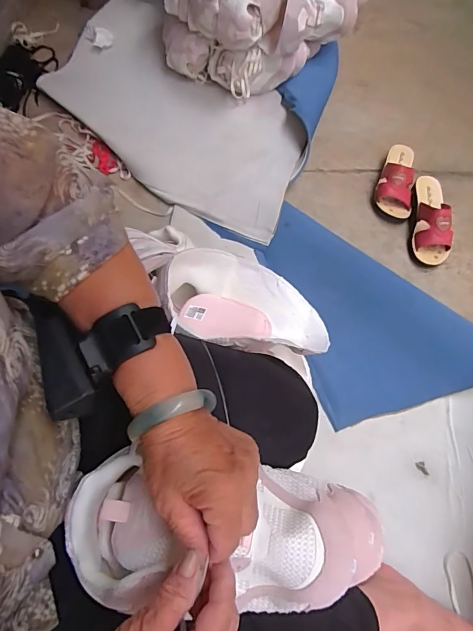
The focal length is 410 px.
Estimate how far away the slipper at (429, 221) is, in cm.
94.4
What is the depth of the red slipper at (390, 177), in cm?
100.1
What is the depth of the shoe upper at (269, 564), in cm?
34.9
